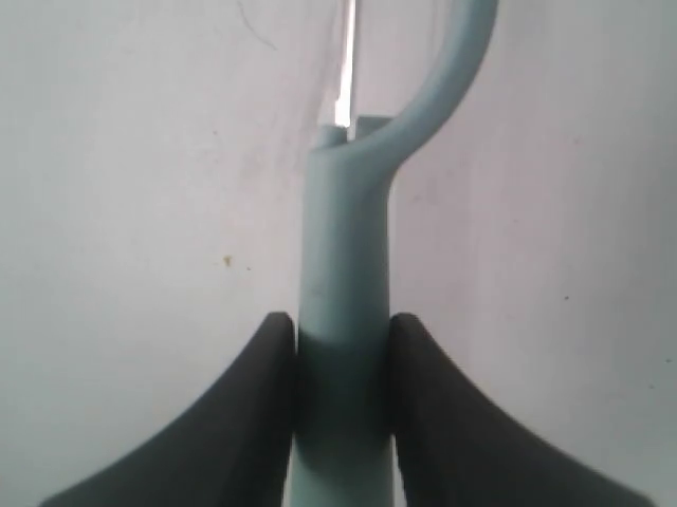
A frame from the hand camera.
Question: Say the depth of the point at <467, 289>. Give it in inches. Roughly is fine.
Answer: I'd estimate 6 in.

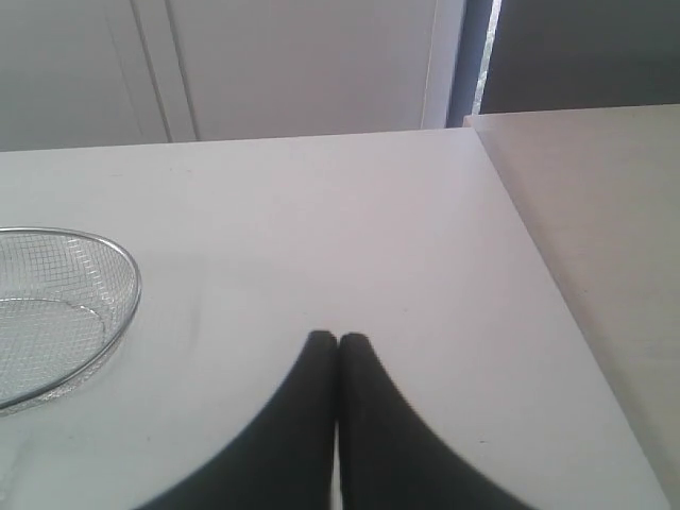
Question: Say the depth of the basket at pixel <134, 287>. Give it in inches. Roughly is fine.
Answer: I'd estimate 19 in.

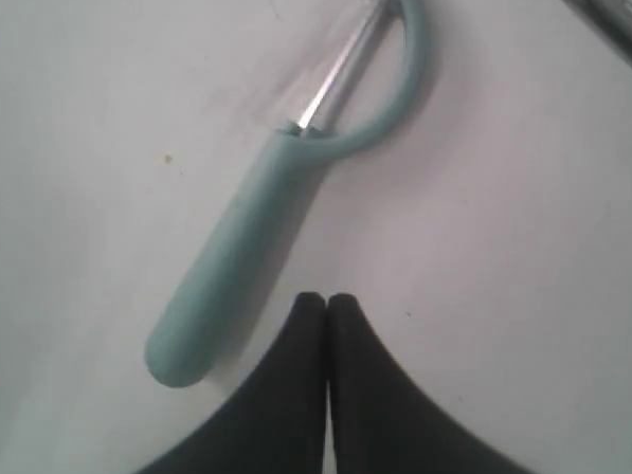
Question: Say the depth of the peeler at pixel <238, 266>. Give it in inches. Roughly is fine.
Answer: I'd estimate 7 in.

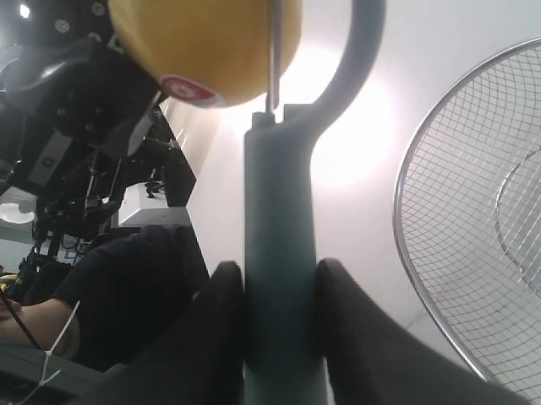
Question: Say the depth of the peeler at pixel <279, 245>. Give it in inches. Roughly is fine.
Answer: I'd estimate 4 in.

